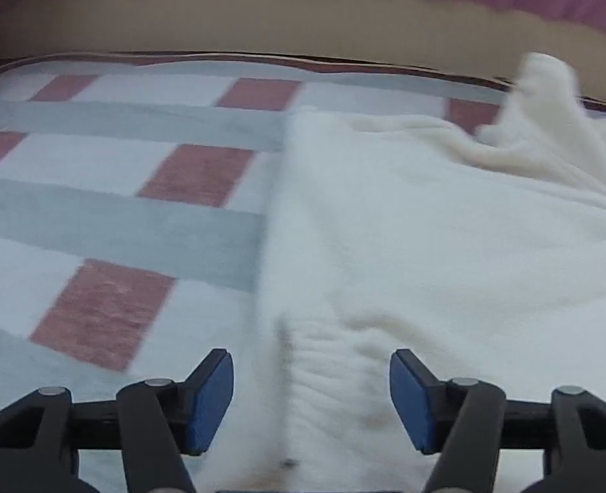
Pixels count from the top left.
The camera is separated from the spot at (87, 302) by 26 cm.
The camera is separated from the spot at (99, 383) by 23 cm.
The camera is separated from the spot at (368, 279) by 23 cm.
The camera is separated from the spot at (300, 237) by 26 cm.
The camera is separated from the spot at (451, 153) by 32 cm.
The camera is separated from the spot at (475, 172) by 30 cm.
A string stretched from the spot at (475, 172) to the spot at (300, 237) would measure 12 cm.
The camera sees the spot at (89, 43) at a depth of 56 cm.
